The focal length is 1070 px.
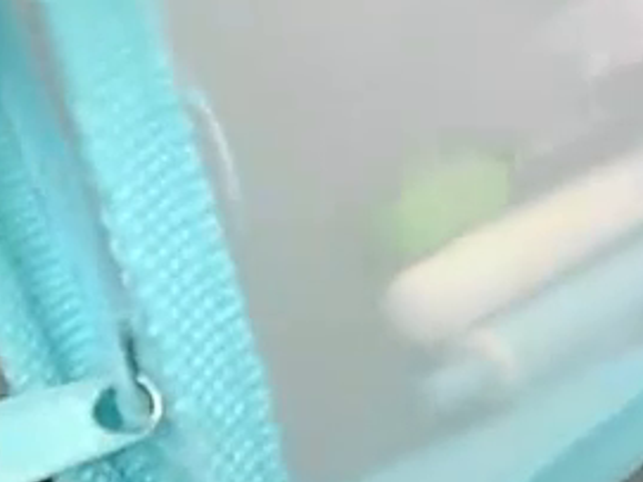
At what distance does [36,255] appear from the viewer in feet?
0.375

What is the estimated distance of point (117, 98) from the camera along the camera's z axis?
4.37 inches

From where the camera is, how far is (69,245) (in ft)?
0.371

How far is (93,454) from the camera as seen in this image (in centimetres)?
10.9
